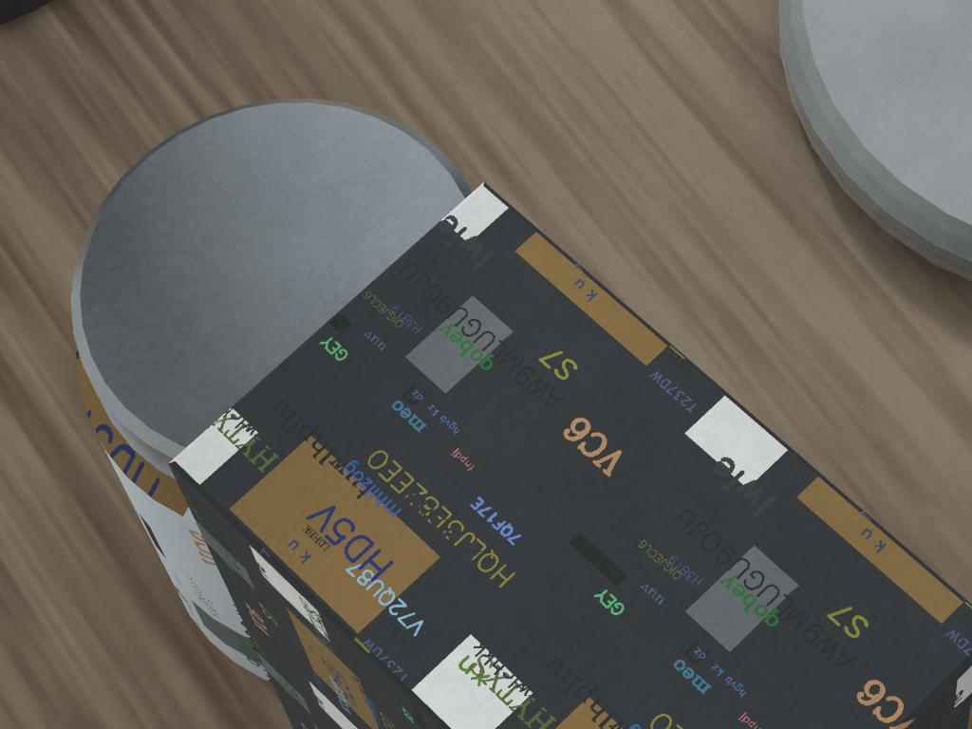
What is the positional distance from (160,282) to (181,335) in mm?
11

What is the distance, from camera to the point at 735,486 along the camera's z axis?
0.422m

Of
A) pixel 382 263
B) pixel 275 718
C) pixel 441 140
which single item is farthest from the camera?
pixel 441 140

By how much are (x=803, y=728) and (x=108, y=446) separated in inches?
6.52

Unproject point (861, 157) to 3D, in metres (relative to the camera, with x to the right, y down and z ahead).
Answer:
(0.076, -0.042, 0.617)

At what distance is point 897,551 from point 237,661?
8.16 inches

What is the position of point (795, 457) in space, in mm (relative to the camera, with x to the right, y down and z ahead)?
(43, 13, 423)

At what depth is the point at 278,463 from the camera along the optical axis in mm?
430

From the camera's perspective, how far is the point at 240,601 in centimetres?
47.4

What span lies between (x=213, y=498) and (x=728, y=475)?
0.236ft

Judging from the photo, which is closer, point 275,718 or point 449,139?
point 275,718

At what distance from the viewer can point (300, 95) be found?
656 mm

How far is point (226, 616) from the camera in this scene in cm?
56.5

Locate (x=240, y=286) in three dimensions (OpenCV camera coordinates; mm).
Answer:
(-41, -13, 516)

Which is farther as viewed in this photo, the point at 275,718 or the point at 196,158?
the point at 275,718

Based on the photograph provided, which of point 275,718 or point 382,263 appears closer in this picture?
point 382,263

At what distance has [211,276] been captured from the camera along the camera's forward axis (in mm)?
518

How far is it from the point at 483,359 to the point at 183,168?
0.367ft

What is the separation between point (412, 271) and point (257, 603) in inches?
2.30

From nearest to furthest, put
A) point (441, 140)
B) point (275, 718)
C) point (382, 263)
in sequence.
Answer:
point (382, 263) → point (275, 718) → point (441, 140)

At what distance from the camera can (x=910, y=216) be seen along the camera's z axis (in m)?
0.612

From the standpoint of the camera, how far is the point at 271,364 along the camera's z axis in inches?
20.06

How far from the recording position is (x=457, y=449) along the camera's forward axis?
428 mm
